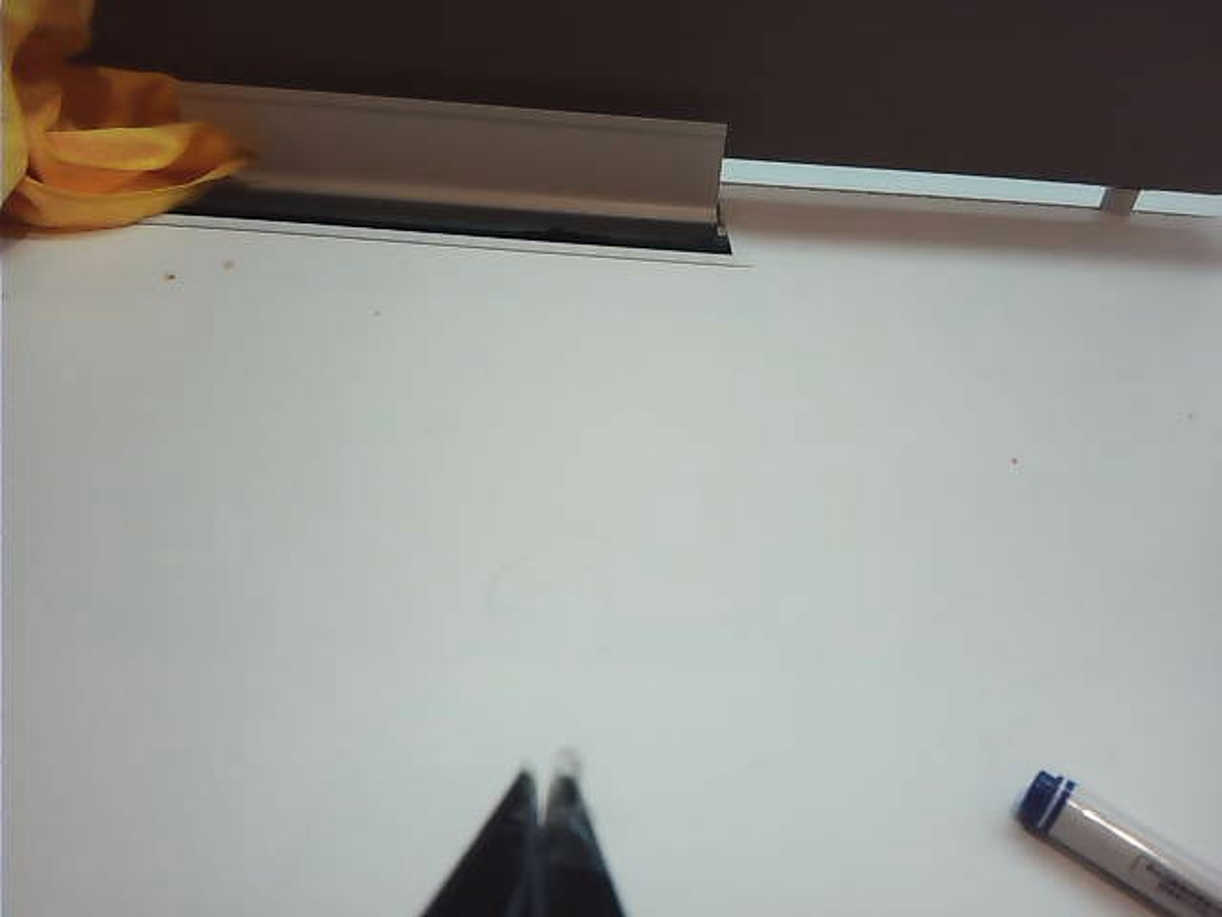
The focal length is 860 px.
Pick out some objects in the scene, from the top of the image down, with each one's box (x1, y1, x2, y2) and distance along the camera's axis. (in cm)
orange yellow cloth: [0, 0, 246, 229]; 51.0 cm
silver blue marker: [1018, 772, 1222, 917]; 23.0 cm

